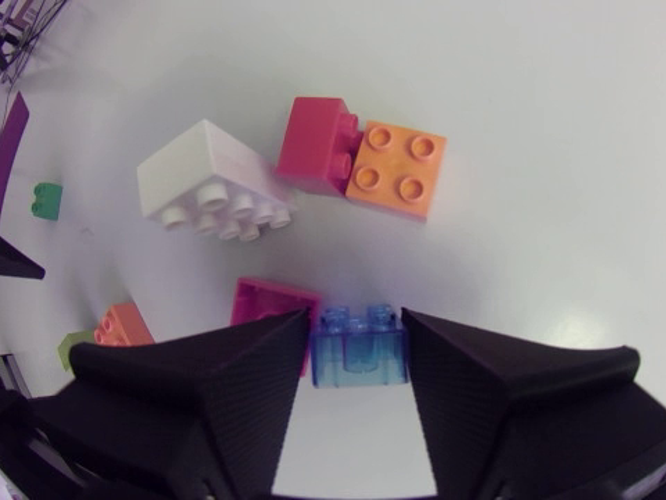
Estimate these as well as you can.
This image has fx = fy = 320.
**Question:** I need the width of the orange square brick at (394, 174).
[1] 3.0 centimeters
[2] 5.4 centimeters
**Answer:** [1] 3.0 centimeters

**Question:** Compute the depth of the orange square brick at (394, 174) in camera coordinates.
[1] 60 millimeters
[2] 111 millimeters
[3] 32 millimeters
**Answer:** [2] 111 millimeters

